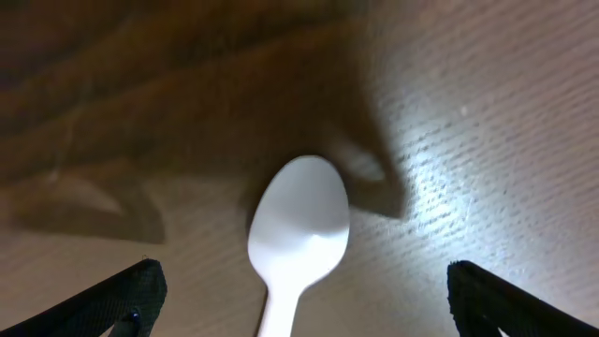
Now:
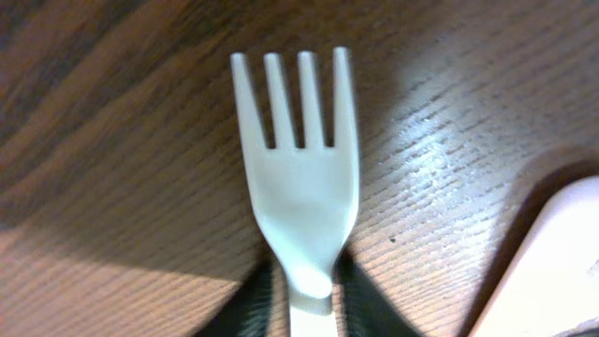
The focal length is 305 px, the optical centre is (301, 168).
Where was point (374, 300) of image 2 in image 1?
on the gripper
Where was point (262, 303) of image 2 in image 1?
on the gripper
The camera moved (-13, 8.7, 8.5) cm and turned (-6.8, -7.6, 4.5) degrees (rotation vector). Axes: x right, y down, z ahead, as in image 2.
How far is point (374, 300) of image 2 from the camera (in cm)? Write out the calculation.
In image 1: it moves with the camera, so can't triangulate
Depth by eye ≈ 6.7 cm
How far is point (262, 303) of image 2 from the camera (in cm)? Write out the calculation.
In image 1: it moves with the camera, so can't triangulate
Depth by eye ≈ 8.0 cm
